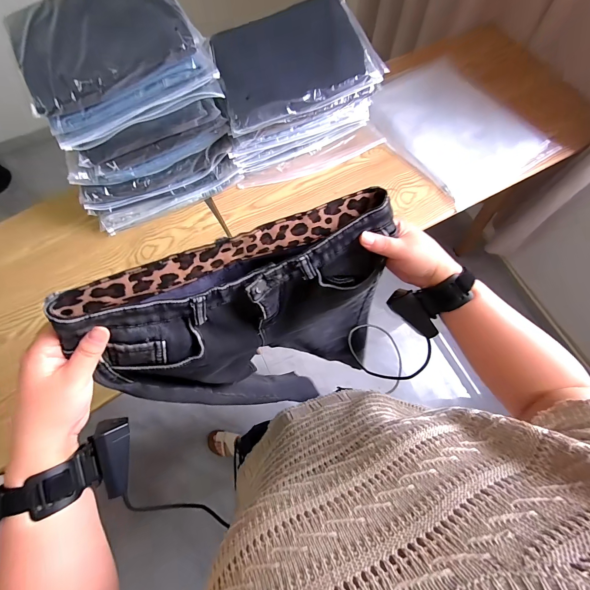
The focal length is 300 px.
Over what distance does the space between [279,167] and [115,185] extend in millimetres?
420

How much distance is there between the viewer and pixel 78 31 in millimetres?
553

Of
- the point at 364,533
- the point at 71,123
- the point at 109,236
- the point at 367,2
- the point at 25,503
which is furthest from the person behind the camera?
the point at 367,2

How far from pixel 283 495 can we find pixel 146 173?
74.5 centimetres

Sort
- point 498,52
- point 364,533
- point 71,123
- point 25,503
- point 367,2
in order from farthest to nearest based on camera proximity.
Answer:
point 367,2 > point 498,52 > point 71,123 > point 25,503 > point 364,533

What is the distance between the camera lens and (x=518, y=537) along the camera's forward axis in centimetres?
16.4

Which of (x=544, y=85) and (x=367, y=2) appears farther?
(x=367, y=2)

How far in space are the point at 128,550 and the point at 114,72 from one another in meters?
1.290

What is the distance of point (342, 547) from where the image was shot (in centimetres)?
18.8

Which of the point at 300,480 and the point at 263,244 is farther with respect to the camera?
the point at 263,244

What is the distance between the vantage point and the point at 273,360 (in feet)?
4.581

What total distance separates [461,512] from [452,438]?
6.1 centimetres

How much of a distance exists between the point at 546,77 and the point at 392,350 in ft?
3.728

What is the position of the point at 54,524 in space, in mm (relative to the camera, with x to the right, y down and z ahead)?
(-203, 194, 252)

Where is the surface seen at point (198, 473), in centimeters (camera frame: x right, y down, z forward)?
(-40.1, 74.2, 124.3)

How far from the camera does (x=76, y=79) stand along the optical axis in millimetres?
526

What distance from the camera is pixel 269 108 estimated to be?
66.3cm

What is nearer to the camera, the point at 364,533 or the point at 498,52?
the point at 364,533

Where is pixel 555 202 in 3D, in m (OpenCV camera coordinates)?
(0.959, -0.342, 1.098)

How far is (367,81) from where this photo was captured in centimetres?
70.4

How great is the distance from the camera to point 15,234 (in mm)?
762

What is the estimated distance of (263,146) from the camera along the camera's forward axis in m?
0.764

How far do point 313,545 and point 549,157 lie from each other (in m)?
1.120
